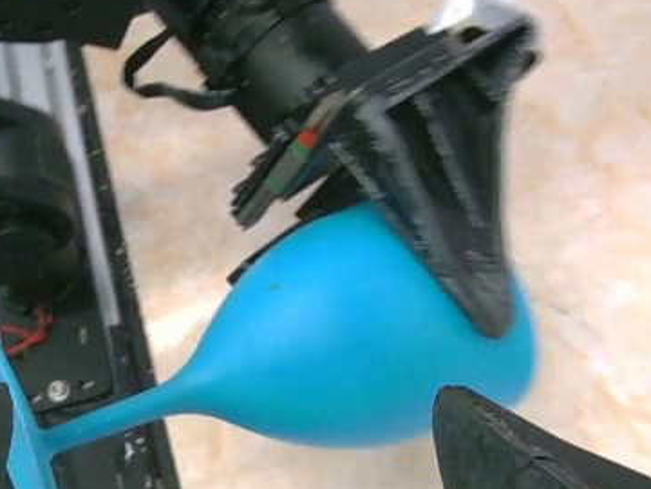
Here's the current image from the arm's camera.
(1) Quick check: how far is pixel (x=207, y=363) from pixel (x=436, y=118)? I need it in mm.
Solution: Measured in 3D, the distance from pixel (x=207, y=363) to pixel (x=436, y=118) is 109 mm.
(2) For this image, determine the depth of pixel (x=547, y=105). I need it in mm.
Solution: Relative to the camera, pixel (x=547, y=105) sits at a depth of 551 mm.
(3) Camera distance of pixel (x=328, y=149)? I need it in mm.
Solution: In camera coordinates, pixel (x=328, y=149) has a depth of 234 mm.
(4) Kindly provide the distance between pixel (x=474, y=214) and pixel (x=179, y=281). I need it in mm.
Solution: The real-world distance between pixel (x=474, y=214) and pixel (x=179, y=281) is approximately 286 mm.
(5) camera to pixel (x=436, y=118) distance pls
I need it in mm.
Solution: The camera depth at pixel (x=436, y=118) is 240 mm.
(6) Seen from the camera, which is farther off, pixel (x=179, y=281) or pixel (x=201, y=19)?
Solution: Checking pixel (x=179, y=281) against pixel (x=201, y=19), the farther from the camera turns out to be pixel (x=179, y=281).
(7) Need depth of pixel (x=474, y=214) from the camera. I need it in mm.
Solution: Judging by eye, pixel (x=474, y=214) is 239 mm from the camera.
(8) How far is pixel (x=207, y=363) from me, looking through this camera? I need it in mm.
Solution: The camera depth at pixel (x=207, y=363) is 213 mm.
